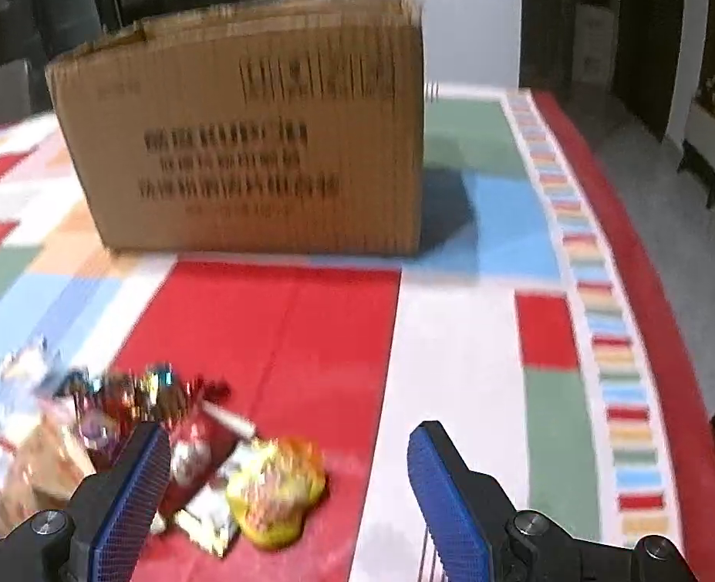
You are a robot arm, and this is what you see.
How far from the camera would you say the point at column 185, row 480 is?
18.3 centimetres.
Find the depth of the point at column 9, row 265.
33.3 centimetres.
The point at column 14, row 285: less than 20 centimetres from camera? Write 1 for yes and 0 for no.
0
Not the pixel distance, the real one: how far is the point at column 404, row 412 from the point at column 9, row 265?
35.0 centimetres.
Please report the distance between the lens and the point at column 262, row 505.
17.1 centimetres.
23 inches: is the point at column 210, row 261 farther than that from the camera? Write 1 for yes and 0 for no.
0
